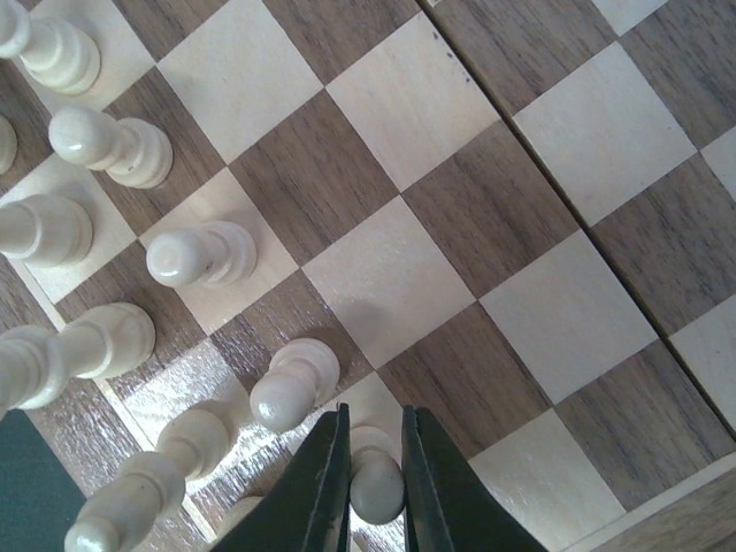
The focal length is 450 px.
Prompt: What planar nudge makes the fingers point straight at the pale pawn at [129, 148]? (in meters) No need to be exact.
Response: 0.05 meters to the left; 0.05 meters up

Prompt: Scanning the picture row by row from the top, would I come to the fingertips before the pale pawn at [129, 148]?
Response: no

